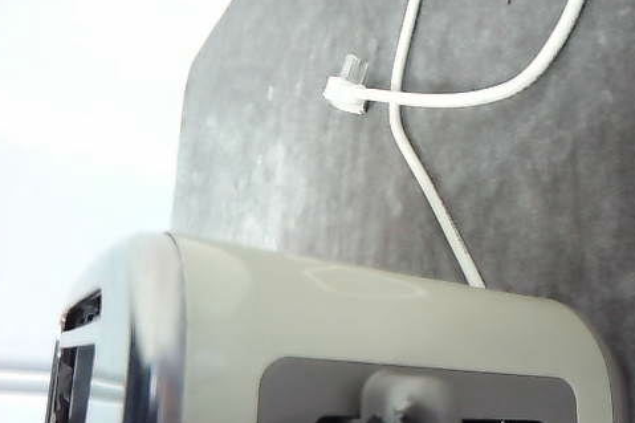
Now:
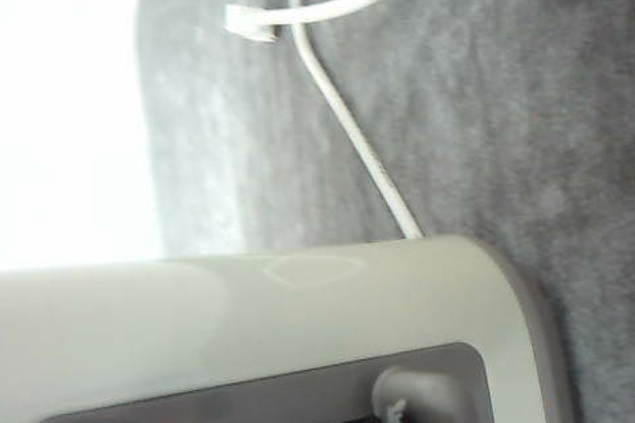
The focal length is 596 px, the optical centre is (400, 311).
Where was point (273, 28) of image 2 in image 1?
[365, 103]
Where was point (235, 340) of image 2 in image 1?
[405, 337]
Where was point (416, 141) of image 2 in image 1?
[499, 219]
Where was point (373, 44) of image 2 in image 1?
[469, 135]
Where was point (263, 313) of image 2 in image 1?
[423, 322]
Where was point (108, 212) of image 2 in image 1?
[120, 233]
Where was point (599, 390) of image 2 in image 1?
out of view
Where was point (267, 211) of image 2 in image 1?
[313, 257]
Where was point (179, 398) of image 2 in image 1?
[370, 371]
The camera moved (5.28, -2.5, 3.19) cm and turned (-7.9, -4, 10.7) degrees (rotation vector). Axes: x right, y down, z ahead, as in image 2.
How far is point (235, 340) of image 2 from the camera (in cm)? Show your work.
In image 1: (405, 337)
Lens distortion: small
Corrected for the turn = (405, 337) rotated by (7.9, 4, -10.7) degrees = (444, 250)
Parallax in x = 444 - 235 = 209 px
Pixels from centre = 444 - 400 = 44 px
Depth = (focal length × move right - pixels from centre × move ahead) / parallax = (596 × 5.28 - 44 × 3.19) / 209 = (3146.88 - 140.36) / 209 = 3006.52 / 209 = 14.4 cm
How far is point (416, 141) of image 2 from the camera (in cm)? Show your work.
In image 1: (499, 219)
Lens distortion: small
Corrected for the turn = (499, 219) rotated by (7.9, 4, -10.7) degrees = (519, 109)
Parallax in x = 519 - 416 = 103 px
Pixels from centre = 519 - 400 = 119 px
Depth = (focal length × move right - pixels from centre × move ahead) / parallax = (596 × 5.28 - 119 × 3.19) / 103 = (3146.88 - 379.61) / 103 = 2767.27 / 103 = 26.9 cm
